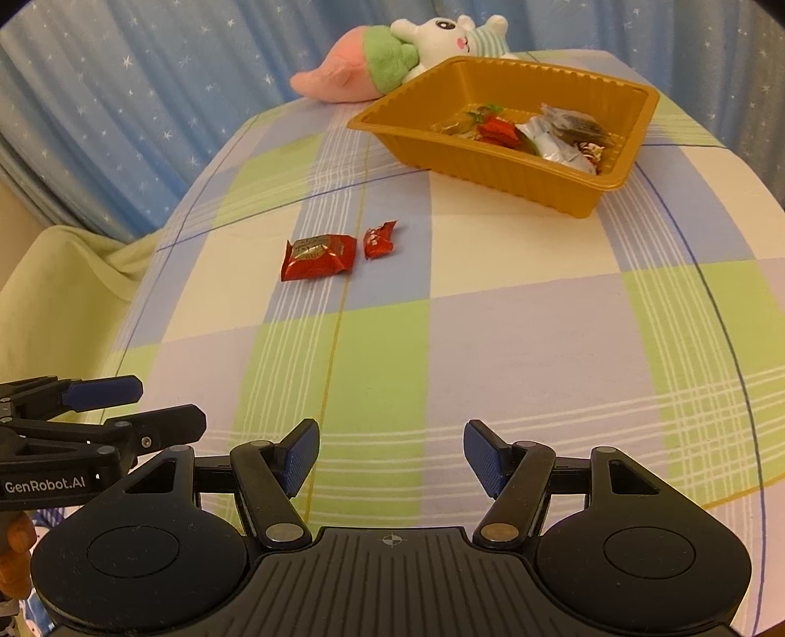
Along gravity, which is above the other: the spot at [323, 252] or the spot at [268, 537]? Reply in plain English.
The spot at [268, 537] is higher.
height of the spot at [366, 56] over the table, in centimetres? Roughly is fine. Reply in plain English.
Its height is 9 cm.
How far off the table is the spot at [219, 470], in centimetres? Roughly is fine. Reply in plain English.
It's 14 cm up.
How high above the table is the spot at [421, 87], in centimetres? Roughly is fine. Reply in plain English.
Its height is 6 cm.
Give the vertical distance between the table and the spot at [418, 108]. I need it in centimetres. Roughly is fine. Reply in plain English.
Its height is 4 cm.
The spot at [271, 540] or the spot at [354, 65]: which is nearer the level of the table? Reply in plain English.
The spot at [354, 65] is lower.
